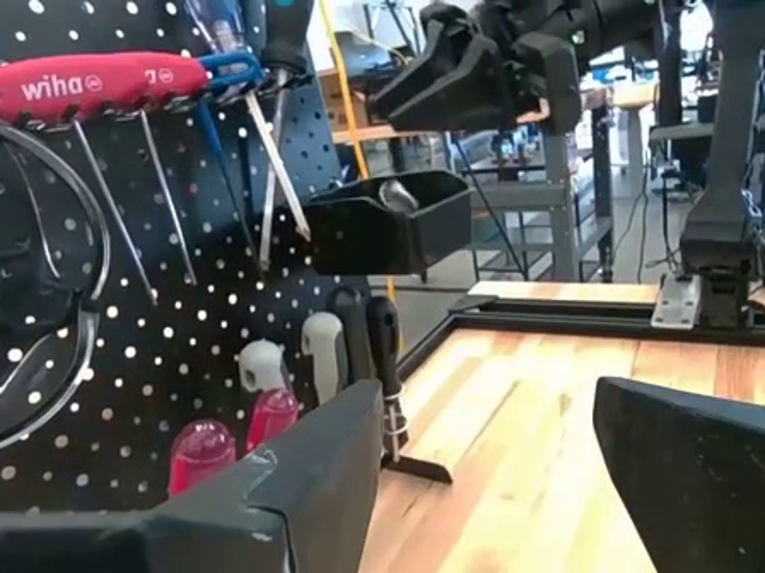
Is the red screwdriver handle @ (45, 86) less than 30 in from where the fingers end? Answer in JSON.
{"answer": true}

